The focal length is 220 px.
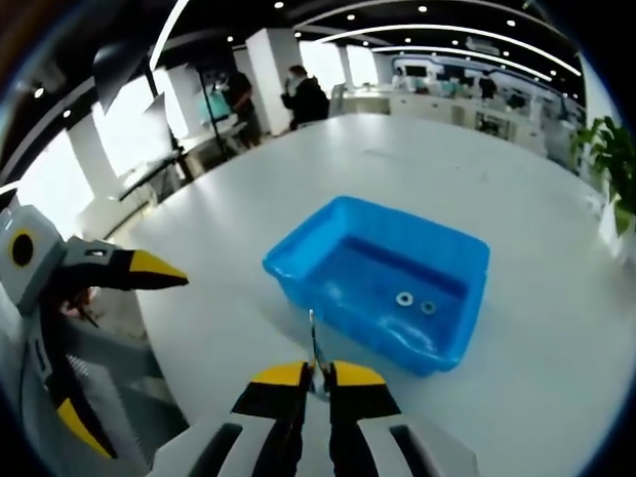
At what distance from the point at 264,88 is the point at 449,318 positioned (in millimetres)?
3953

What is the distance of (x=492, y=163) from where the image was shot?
39.8 cm

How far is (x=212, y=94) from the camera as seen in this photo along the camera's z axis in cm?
136.2

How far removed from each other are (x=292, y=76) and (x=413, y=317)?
6.576 feet

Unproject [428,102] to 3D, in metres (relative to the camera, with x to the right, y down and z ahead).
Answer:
(1.195, -1.523, 1.822)

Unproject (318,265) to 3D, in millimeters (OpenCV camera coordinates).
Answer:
(1, 29, 233)

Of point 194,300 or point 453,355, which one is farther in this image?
point 194,300

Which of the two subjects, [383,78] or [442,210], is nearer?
[442,210]

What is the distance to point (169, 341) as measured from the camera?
0.19 metres

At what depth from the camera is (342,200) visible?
239 millimetres

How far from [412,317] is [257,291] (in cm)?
16.1

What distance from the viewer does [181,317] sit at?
0.698 ft

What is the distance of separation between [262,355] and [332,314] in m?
0.08

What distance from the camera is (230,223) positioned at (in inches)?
13.94

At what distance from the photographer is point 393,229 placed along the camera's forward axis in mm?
214

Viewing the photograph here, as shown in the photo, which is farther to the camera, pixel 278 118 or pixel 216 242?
pixel 278 118

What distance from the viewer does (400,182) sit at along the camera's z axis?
362mm
